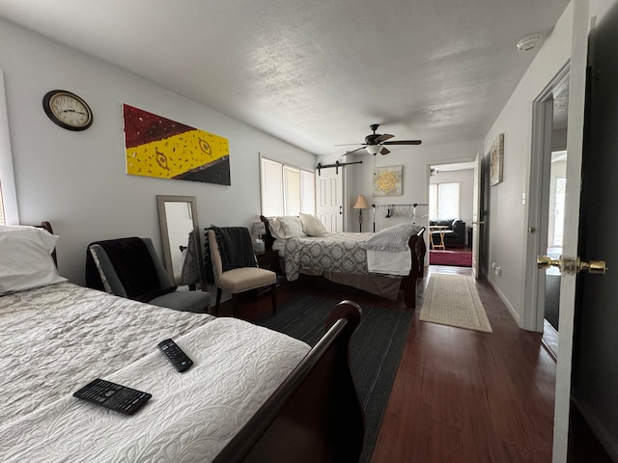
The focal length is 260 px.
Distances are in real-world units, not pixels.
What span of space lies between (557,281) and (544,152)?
2670mm

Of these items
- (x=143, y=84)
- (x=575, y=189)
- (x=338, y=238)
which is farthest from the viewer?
(x=338, y=238)

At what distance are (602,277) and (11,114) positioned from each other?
3.51m

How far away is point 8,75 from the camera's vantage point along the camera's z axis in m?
1.66

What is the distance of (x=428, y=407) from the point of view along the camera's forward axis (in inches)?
59.4

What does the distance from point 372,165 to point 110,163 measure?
465cm

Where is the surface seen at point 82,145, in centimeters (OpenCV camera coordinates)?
(-174, -66, 201)

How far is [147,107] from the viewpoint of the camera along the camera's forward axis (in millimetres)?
2432

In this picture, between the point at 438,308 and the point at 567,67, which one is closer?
the point at 567,67

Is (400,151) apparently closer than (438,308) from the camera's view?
No

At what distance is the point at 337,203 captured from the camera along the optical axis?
5449mm

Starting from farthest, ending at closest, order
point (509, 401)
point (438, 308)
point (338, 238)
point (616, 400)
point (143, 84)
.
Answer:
1. point (338, 238)
2. point (438, 308)
3. point (143, 84)
4. point (509, 401)
5. point (616, 400)

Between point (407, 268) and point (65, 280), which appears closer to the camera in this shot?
point (65, 280)

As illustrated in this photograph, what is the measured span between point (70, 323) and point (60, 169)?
142 centimetres

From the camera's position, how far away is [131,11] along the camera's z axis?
1.58m

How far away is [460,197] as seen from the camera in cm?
809

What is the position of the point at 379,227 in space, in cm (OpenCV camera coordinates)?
(154, -9, 566)

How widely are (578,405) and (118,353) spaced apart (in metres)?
2.30

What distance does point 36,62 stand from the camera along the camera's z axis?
1.77m

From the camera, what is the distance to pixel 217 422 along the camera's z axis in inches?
21.8

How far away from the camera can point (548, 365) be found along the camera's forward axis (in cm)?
187

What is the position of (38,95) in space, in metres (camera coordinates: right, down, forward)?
(-1.85, -0.94, 1.79)

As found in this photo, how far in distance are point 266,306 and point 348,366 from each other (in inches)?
92.5
